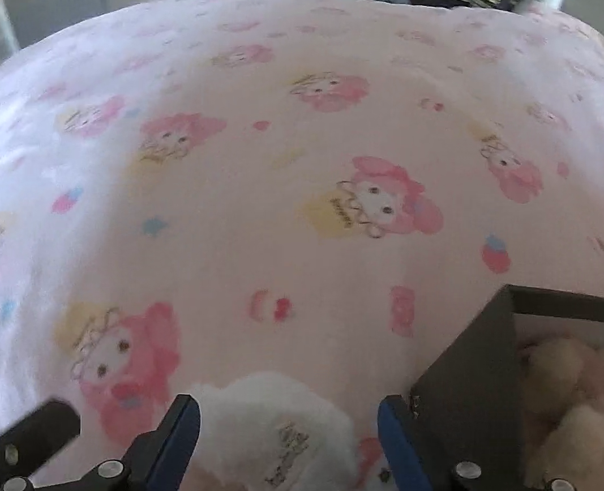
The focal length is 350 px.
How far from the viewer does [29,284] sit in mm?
211

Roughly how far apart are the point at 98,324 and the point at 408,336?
19.4 centimetres

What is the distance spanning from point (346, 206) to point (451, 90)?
0.27 metres

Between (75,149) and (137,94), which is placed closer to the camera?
(75,149)

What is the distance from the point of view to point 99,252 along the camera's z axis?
229mm

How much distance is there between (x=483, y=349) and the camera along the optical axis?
0.11 metres

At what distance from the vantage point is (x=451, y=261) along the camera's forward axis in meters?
0.23

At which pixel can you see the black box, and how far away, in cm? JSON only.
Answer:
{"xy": [466, 367], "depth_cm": 12.0}

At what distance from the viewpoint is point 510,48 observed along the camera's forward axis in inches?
20.19

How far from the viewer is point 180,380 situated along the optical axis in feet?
0.57

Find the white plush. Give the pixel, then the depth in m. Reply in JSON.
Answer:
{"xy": [285, 447], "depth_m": 0.126}

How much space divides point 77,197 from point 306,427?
0.902ft

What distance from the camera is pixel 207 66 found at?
41.7 centimetres

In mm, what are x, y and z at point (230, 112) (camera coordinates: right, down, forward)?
(-70, -136, 331)

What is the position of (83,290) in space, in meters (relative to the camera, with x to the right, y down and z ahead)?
(-0.152, 0.025, 0.209)

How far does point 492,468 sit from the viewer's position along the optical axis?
0.270 ft

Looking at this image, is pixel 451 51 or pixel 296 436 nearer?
pixel 296 436

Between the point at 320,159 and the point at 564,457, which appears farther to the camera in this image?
the point at 320,159

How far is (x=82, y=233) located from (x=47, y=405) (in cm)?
18.2
